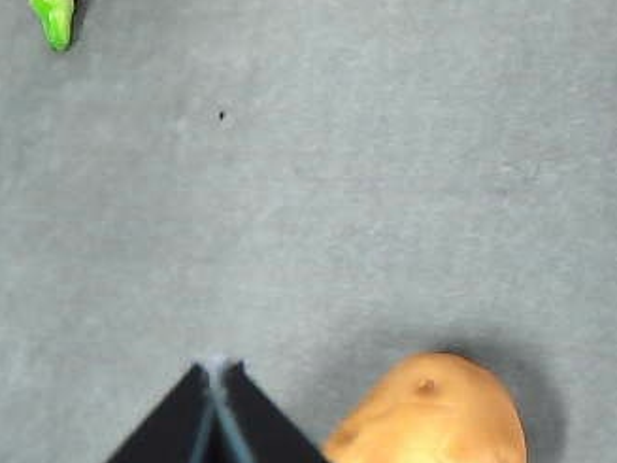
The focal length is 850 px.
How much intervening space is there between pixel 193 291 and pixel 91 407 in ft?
0.237

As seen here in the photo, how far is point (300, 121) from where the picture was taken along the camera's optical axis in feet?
1.308

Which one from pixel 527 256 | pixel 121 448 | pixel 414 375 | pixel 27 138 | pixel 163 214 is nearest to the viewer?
pixel 121 448

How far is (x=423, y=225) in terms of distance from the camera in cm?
36.4

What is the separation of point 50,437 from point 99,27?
0.220 meters

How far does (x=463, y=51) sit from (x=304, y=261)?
116 mm

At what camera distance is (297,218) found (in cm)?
38.5

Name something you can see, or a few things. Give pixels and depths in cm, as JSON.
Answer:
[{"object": "potato", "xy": [433, 450], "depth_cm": 28.3}, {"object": "table", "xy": [397, 129], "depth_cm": 38.2}]

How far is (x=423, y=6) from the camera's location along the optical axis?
15.60 inches

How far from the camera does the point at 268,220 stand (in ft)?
1.276

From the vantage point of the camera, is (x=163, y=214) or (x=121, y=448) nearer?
(x=121, y=448)

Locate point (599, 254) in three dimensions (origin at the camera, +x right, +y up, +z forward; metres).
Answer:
(0.110, -0.008, 0.338)

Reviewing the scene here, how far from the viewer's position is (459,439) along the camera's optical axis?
285 mm

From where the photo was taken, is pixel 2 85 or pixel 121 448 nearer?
pixel 121 448

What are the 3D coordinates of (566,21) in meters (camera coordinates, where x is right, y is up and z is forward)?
(0.108, 0.088, 0.371)

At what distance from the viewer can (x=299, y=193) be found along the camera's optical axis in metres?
0.388

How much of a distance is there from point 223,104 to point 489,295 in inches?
6.26

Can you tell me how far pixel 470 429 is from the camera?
28.7 cm
